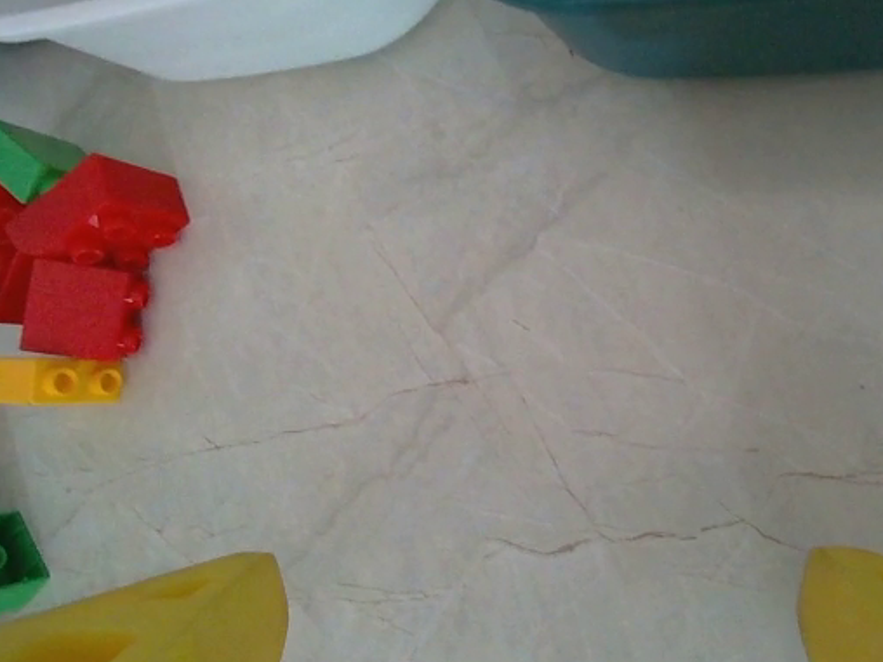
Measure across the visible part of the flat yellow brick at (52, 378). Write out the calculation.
True size: about 1.5 cm
Edge pixels: (52, 404), (53, 359)
Size in pixels = sqrt((53 - 52)^2 + (404 - 359)^2) = 45 px
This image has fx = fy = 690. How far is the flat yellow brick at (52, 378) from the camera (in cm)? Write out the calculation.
Depth = focal length * true size / size in pixels = 690 * 1.5 / 45 = 23.0 cm
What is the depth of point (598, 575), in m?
0.177
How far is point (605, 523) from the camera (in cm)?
17.7
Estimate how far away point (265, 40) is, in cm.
18.9
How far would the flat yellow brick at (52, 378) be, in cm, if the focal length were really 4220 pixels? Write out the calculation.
Depth = focal length * true size / size in pixels = 4220 * 1.5 / 45 = 140.7 cm
